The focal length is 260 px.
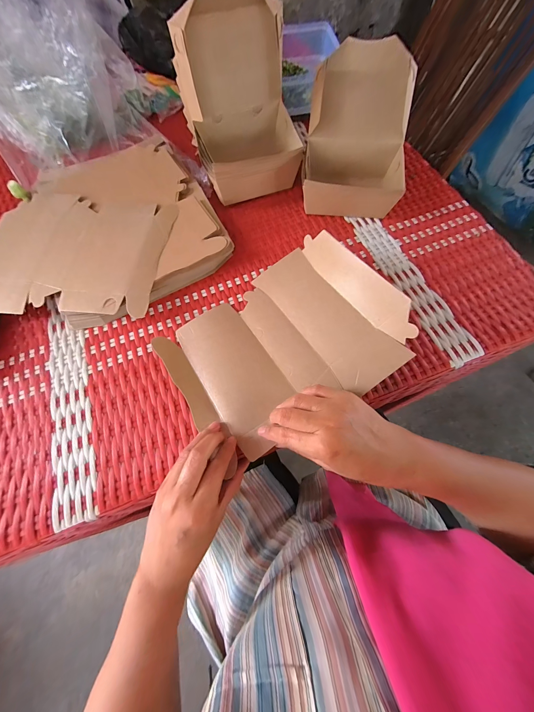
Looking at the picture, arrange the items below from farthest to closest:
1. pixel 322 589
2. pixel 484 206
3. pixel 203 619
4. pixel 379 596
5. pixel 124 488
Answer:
pixel 484 206, pixel 203 619, pixel 124 488, pixel 322 589, pixel 379 596

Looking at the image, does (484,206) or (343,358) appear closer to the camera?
(343,358)

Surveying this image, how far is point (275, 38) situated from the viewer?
322 mm

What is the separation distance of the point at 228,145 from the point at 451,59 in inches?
36.69

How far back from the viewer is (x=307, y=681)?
0.184 m

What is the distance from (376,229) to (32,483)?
55.6 cm

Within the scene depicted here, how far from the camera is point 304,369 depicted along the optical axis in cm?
31.9

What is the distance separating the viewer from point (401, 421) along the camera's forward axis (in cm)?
101.5

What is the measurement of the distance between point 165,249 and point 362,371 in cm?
31.7

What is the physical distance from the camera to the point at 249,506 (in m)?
0.431

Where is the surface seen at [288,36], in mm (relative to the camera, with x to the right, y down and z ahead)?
(45, -658, 535)

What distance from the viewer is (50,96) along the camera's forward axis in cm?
45.2

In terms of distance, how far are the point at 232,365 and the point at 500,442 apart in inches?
47.65

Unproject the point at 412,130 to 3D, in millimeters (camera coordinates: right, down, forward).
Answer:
(525, -817, 940)

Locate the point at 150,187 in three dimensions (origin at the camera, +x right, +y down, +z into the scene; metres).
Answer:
(-0.185, -0.269, 0.415)

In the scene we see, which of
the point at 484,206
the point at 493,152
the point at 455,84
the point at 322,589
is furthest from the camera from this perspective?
the point at 484,206

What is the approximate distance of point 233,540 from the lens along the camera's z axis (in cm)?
41.3

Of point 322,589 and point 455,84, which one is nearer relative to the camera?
point 322,589

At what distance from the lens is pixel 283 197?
44.0cm

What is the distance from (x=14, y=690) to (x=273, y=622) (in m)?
1.200

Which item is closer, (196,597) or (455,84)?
(196,597)

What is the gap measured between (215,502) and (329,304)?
0.834ft

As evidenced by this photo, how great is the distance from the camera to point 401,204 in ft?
1.381
